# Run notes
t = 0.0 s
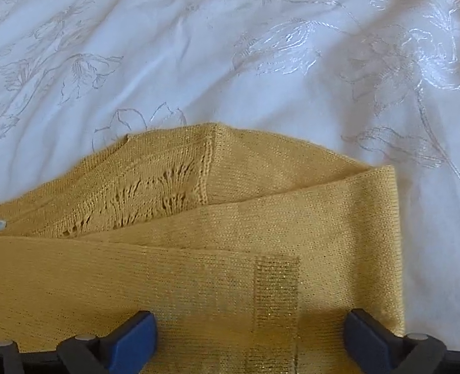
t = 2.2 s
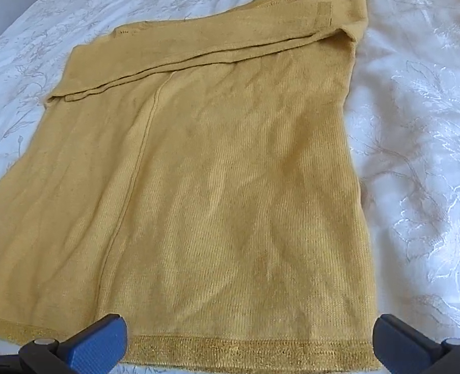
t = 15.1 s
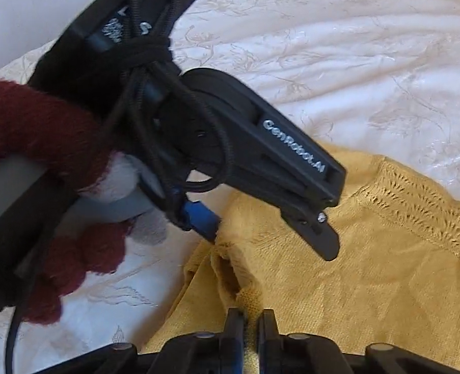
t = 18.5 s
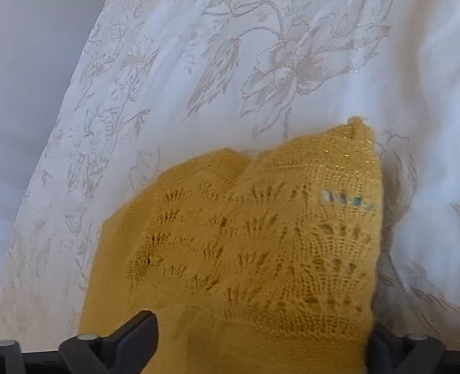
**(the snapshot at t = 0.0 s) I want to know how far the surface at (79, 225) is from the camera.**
roughly 169 millimeters

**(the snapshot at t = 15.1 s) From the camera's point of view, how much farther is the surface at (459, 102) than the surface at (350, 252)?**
roughly 149 millimeters

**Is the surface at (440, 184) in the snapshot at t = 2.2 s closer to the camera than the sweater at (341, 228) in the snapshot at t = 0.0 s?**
no

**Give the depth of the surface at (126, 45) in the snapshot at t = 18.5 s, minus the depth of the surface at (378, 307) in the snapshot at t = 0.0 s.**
417 millimeters

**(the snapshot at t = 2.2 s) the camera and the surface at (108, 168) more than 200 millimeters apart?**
yes

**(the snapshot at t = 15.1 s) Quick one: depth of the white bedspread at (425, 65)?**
roughly 456 millimeters

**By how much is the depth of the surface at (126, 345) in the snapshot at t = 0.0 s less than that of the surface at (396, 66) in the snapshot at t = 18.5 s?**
50 millimeters

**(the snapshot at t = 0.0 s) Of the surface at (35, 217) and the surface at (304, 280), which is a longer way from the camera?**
the surface at (35, 217)

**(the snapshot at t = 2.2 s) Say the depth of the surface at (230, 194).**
roughly 278 millimeters

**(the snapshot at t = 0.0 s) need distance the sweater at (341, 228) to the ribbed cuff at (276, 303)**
roughly 38 millimeters

